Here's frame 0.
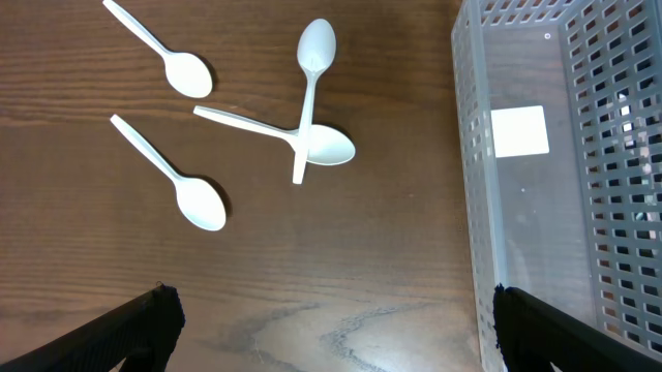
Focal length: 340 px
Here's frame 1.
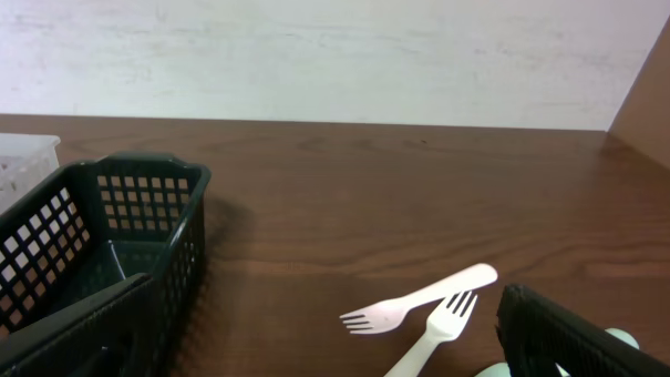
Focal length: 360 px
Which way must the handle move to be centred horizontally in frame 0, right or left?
right
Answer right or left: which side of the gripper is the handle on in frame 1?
right
